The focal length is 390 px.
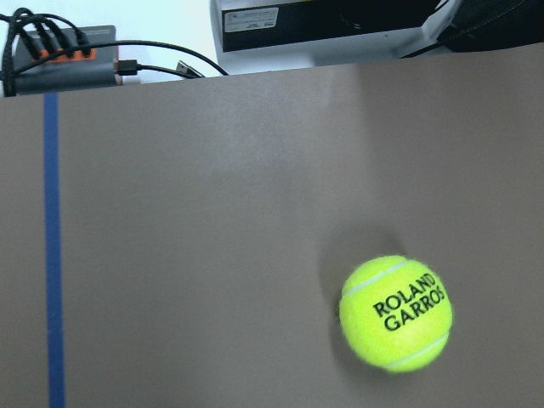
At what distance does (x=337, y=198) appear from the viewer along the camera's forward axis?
29.6 centimetres

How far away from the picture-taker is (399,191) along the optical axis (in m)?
0.302

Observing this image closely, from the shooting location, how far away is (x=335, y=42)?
15.99 inches

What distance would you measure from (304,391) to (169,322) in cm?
10.5

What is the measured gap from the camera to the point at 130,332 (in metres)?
0.267

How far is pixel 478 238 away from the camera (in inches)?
11.87

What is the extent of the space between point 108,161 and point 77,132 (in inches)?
1.24

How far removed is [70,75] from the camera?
0.341 meters

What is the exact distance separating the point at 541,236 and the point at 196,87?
29.3 centimetres

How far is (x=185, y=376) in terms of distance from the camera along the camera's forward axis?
265 mm

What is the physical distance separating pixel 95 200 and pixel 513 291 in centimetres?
31.8

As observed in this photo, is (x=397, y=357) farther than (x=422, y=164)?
No

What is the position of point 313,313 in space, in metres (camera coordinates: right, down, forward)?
(0.029, 0.079, 0.281)

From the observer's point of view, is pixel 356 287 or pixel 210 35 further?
pixel 210 35

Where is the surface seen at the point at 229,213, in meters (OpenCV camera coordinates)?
(-0.031, 0.008, 0.287)

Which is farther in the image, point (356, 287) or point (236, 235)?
point (236, 235)

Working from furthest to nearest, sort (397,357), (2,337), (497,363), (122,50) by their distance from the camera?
(122,50) > (497,363) > (2,337) > (397,357)

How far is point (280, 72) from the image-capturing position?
30.9cm

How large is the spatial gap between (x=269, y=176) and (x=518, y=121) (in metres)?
0.212

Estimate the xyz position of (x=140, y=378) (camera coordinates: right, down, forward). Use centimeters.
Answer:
(-8.8, 11.8, 26.2)

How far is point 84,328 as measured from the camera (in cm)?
26.4

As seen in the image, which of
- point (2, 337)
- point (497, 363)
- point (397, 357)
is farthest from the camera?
point (497, 363)

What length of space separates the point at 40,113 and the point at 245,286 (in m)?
0.195
